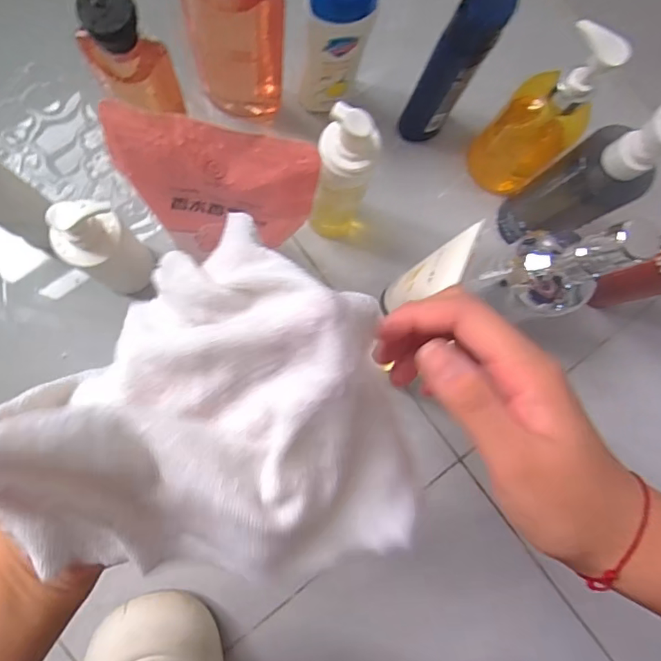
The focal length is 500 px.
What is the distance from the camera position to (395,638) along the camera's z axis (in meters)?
0.48

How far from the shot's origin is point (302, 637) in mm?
468

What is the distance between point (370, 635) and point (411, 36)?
2.004 ft

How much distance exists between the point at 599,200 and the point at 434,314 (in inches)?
10.30

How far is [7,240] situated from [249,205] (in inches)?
11.70

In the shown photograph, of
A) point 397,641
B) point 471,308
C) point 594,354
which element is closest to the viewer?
point 471,308

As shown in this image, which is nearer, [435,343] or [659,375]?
[435,343]

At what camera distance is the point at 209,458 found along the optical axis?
0.19 meters

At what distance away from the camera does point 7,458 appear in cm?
15.3

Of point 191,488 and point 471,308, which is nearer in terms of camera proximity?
point 191,488

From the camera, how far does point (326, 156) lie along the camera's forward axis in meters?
0.36

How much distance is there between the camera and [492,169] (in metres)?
0.51

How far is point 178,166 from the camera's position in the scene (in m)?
0.33

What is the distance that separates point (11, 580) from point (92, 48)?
13.80 inches

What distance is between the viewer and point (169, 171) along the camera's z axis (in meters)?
0.34

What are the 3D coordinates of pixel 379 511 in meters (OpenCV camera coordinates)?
(0.024, 0.088, 0.241)

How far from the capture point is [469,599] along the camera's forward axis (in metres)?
0.49

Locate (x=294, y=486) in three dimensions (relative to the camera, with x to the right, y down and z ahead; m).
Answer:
(-0.015, 0.065, 0.206)

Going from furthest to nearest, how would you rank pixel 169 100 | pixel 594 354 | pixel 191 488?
pixel 594 354 > pixel 169 100 > pixel 191 488

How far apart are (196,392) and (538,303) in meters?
0.33

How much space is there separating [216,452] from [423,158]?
44.9cm

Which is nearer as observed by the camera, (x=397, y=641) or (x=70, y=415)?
(x=70, y=415)

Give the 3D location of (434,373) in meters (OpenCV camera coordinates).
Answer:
(0.043, 0.018, 0.210)
